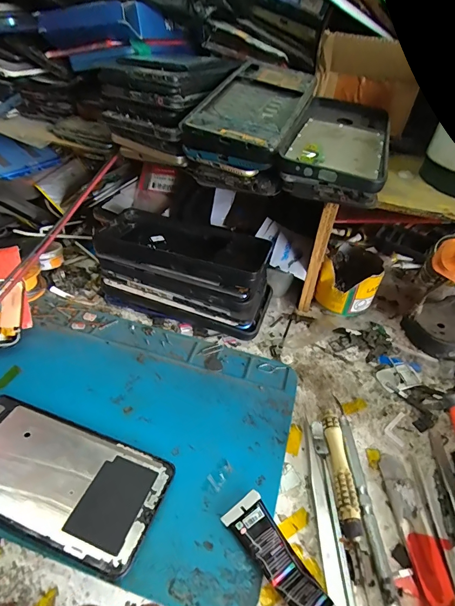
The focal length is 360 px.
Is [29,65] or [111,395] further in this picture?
[29,65]

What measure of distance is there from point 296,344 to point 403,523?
0.554 ft

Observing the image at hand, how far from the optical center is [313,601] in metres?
0.200

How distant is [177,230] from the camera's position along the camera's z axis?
1.267ft

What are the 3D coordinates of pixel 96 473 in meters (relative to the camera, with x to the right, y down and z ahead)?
(-0.092, 0.120, 0.251)

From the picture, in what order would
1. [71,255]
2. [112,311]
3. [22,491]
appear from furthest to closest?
[71,255]
[112,311]
[22,491]

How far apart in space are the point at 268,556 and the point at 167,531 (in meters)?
0.065

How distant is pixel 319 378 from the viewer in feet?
1.105

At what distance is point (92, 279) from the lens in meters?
0.420

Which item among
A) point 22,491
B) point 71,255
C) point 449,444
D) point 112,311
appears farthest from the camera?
point 71,255

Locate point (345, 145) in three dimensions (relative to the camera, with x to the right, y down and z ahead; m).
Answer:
(0.098, -0.131, 0.297)

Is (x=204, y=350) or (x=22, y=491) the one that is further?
(x=204, y=350)

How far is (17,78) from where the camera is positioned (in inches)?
14.56

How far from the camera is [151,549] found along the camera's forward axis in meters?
0.221

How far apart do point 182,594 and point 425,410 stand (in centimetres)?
24.0

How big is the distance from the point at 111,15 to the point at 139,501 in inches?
14.66

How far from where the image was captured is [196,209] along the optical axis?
41.8 centimetres

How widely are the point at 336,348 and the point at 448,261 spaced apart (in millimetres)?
131

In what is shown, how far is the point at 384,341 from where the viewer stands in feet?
1.226

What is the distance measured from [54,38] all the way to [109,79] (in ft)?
0.305

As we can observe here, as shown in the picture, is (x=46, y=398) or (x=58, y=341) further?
(x=58, y=341)

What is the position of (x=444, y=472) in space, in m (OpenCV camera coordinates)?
(0.167, 0.131, 0.275)

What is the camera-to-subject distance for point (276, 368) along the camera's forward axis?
33.9cm
